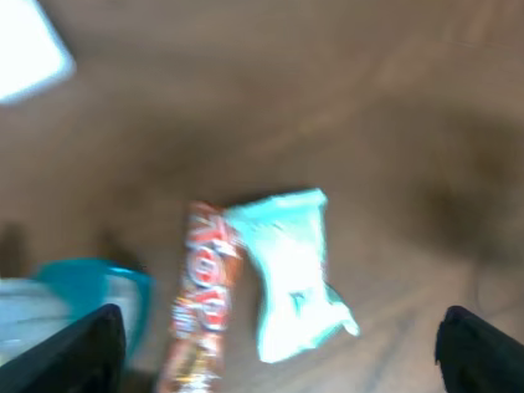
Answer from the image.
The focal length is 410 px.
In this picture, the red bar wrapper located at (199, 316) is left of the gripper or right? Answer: left
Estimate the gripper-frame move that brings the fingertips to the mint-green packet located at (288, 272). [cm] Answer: 0.9 centimeters right / 12.9 centimeters down / 18.4 centimeters forward
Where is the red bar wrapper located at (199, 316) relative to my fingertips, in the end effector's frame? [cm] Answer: 6.2 centimeters left / 16.2 centimeters down / 17.1 centimeters forward
